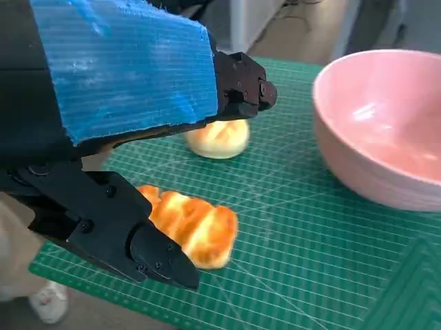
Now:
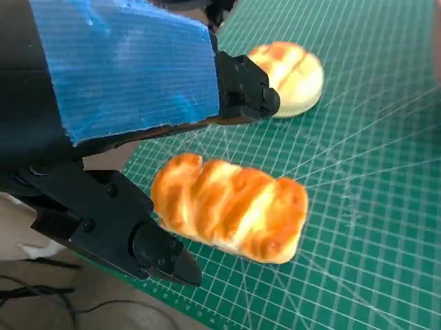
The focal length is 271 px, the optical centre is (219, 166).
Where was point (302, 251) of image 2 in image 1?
[232, 259]
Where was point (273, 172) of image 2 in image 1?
[211, 202]
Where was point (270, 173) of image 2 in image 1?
[210, 202]
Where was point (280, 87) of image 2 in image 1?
[220, 137]
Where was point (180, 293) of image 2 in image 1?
[137, 299]
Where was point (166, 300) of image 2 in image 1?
[125, 305]
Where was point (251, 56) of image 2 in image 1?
hidden
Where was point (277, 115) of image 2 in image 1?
[214, 157]
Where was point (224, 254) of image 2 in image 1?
hidden
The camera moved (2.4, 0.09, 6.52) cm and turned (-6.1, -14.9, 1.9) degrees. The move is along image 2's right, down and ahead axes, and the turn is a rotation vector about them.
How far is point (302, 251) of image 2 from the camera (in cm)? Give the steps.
Same point in image 1: (232, 259)
Lens distortion: small
With the camera's turn undone = (232, 259) rotated by (6.1, 14.9, -1.9) degrees = (306, 230)
Shift in y = 230 - 251 = -21 px
Pixels from centre = 230 - 166 = 64 px
Depth = (focal length * move down - pixels from centre * move ahead) / shift = (271 * 0.09 - 64 * 6.52) / (-21) = (24.39 - 417.28) / (-21) = -392.89 / (-21) = 18.7 cm
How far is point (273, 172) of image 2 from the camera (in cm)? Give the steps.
Same point in image 1: (211, 202)
Lens distortion: small
With the camera's turn undone = (211, 202) rotated by (6.1, 14.9, -1.9) degrees = (283, 172)
Shift in x = 283 - 273 = 10 px
Pixels from centre = 283 - 219 = 64 px
Depth = (focal length * move right - pixels from centre * move ahead) / shift = (271 * 2.4 - 64 * 6.52) / 10 = (650.4 - 417.28) / 10 = 233.12 / 10 = 23.3 cm
